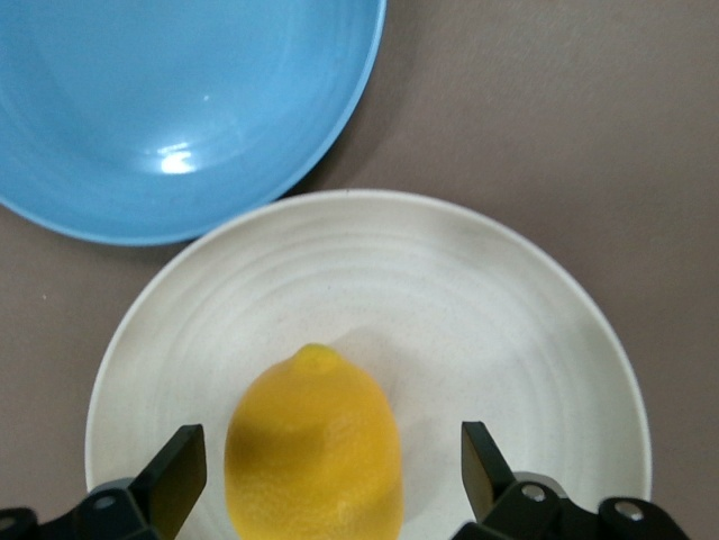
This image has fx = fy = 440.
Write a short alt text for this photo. A robot gripper is positioned over a lemon on an off-white plate, with a blue dish nearby.
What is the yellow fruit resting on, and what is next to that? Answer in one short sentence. The lemon is on the off-white plate, which is next to the blue dish.
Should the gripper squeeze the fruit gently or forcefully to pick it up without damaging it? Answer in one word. Gently
distance camera the point @ (x=472, y=293)
No need to be exact. Reply in plain English. The depth is 172 mm.
